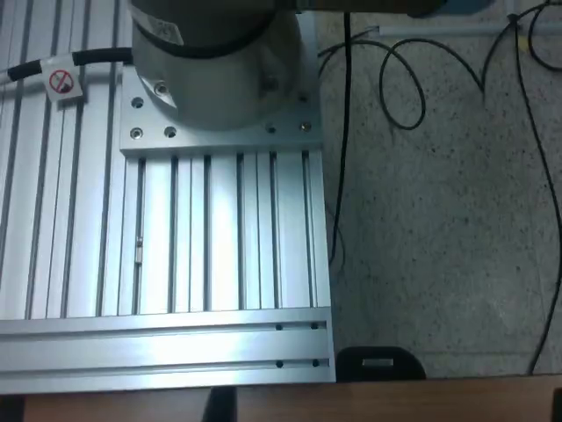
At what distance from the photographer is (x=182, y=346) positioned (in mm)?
440

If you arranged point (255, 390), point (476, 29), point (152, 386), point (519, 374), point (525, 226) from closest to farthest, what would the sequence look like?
point (152, 386) < point (255, 390) < point (519, 374) < point (525, 226) < point (476, 29)

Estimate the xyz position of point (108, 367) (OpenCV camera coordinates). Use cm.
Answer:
(-13.9, 12.5, 43.8)

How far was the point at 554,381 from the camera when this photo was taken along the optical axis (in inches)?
19.11

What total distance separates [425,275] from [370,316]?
160 mm

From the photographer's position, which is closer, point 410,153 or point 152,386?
point 152,386

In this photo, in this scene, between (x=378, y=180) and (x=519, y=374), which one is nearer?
(x=519, y=374)

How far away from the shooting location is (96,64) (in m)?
0.515

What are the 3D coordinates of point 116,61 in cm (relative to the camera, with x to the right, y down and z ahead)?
(-14.9, -13.8, 49.1)

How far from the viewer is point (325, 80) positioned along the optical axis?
135.8cm

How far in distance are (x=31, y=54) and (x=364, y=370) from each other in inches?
23.54

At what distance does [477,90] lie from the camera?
1362 mm

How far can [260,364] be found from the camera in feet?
1.438

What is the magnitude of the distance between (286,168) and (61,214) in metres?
0.202

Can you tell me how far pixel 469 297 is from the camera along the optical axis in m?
1.220

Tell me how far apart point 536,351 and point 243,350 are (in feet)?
3.180

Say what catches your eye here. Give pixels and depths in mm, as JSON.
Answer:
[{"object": "ribbed plate", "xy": [176, 263], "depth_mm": 463}]

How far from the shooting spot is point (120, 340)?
1.453 ft
